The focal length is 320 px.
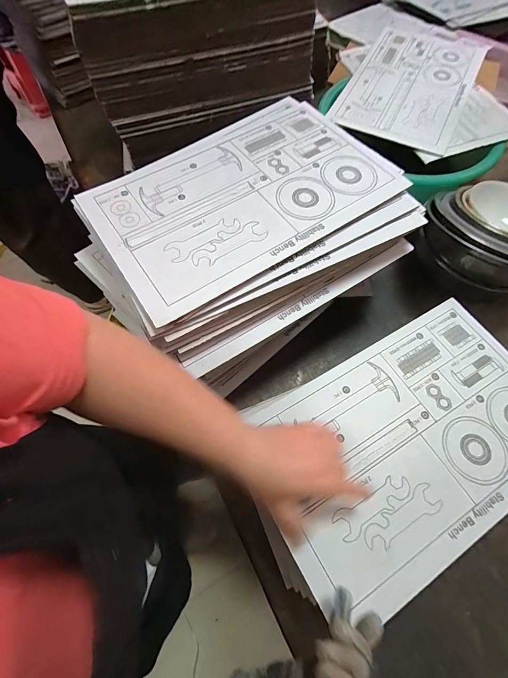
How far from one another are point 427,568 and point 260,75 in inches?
29.69

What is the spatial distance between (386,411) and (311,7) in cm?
62.9

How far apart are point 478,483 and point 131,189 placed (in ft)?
1.779

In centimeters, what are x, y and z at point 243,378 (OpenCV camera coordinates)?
(-1.6, 6.1, 48.5)

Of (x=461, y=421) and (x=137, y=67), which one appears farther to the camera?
(x=137, y=67)

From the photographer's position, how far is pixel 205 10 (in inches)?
18.08

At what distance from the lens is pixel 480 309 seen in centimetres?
55.9

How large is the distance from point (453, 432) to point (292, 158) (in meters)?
0.410

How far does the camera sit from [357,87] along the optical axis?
0.647 meters

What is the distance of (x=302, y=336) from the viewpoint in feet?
1.710

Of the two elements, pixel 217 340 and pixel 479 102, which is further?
pixel 479 102

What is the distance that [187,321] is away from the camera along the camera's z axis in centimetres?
33.4

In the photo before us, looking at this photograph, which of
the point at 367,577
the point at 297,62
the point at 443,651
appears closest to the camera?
the point at 367,577

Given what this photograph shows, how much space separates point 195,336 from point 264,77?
51.3cm

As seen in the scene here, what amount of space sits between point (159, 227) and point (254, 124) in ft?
0.776

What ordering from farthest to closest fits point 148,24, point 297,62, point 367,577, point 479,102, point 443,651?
1. point 479,102
2. point 297,62
3. point 148,24
4. point 443,651
5. point 367,577

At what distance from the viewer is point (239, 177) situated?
0.417m

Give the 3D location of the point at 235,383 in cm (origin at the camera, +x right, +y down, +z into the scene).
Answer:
(-2.8, 6.8, 48.0)

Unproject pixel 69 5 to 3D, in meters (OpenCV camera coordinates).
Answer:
(-0.250, -0.453, 0.428)

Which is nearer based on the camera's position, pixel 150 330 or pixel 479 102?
pixel 150 330

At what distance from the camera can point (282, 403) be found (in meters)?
0.390

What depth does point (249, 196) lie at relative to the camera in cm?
40.3

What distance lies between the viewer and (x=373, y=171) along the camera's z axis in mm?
422
